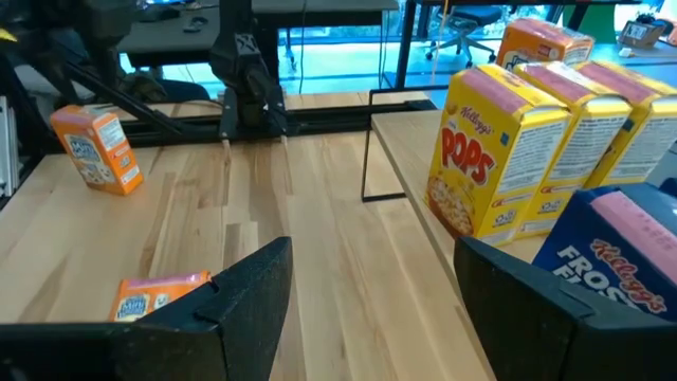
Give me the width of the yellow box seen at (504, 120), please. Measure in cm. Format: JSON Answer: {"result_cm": 7.9}
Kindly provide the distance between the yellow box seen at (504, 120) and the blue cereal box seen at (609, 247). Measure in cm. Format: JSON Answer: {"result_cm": 9.8}
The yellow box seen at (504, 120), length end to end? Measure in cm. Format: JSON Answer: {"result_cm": 12.6}
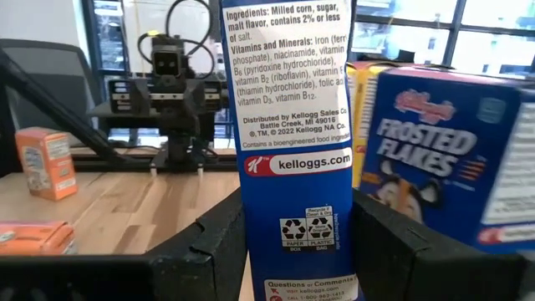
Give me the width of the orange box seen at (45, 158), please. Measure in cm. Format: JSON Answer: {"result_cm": 8.8}
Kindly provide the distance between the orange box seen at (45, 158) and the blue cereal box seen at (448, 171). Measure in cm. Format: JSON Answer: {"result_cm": 59.8}
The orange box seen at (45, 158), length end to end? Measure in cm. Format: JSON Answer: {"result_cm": 13.3}
